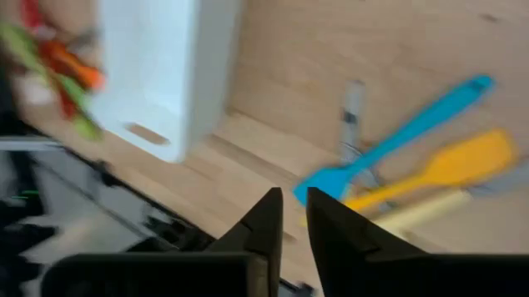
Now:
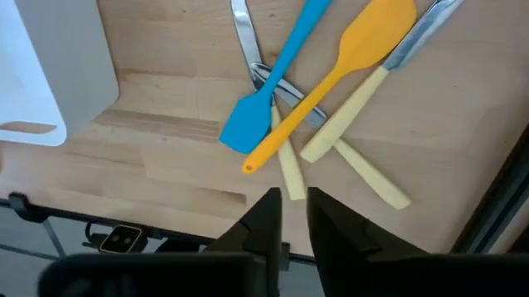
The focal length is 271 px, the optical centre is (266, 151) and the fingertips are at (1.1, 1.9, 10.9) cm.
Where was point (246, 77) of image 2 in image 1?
[336, 151]
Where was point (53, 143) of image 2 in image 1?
[165, 158]
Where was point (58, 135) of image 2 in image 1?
[170, 151]
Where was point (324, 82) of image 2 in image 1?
[404, 183]
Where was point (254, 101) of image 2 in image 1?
[336, 174]
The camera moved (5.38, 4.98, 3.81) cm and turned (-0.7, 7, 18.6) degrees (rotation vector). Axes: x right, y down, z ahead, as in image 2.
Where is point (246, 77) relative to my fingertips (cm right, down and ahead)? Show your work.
Same point in image 1: (336, 151)
Lens distortion: small
With the camera's turn undone = (336, 151) rotated by (0.7, -7, -18.6) degrees = (298, 131)
Parallax in y = 131 - 77 = 54 px
Pixels from centre = 131 - 151 = -20 px
Depth = (focal length * move down - pixels from centre * move ahead) / parallax = (271 * 4.98 - (-20) * 3.81) / 54 = (1349.58 - (-76.2)) / 54 = 1425.78 / 54 = 26.4 cm
Right of the camera = (x - centre x) * depth / focal length = (246 - 266) * 26.4 / 271 = -1.9 cm
Down from the camera = (y - centre y) * depth / focal length = (77 - 151) * 26.4 / 271 = -7.2 cm
From the fingertips = (right, down, depth) - fingertips = (-1.9, -7.2, 26.4) - (1.1, 1.9, 10.9) = (-3.0, -9.1, 15.5) cm
Would the fingertips close on that exact spot? no
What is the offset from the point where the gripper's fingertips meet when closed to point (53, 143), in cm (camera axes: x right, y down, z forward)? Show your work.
Same point in image 1: (165, 158)
Lens distortion: small
With the camera's turn undone = (165, 158) rotated by (0.7, -7, -18.6) degrees = (134, 194)
Parallax in x = 134 - 53 = 81 px
Pixels from centre = 134 - 266 = -132 px
Depth = (focal length * move right - pixels from centre * move ahead) / parallax = (271 * 5.38 - (-132) * 3.81) / 81 = (1457.98 - (-502.92)) / 81 = 1960.9 / 81 = 24.2 cm
Right of the camera ≈ -19.3 cm
Down from the camera ≈ -0.8 cm
From the fingertips = (right, down, depth) - fingertips = (-19.3, -0.8, 24.2) - (1.1, 1.9, 10.9) = (-20.4, -2.7, 13.3) cm
Would the fingertips close on that exact spot? no
